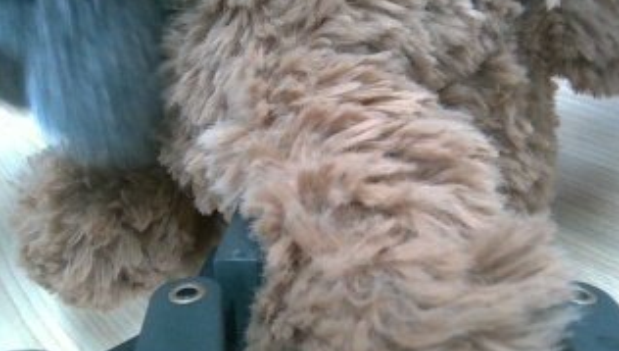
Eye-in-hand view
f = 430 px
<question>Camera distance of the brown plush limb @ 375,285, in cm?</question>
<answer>6.3</answer>
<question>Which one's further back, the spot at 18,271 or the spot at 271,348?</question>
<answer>spot at 18,271</answer>
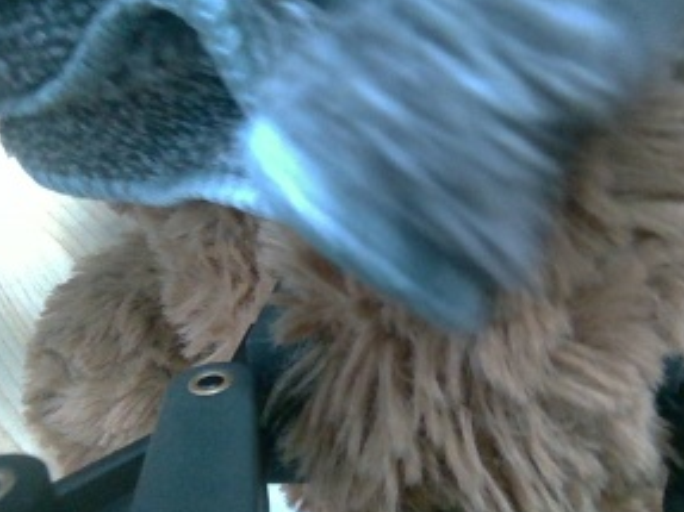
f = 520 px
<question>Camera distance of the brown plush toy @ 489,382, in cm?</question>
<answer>6.6</answer>
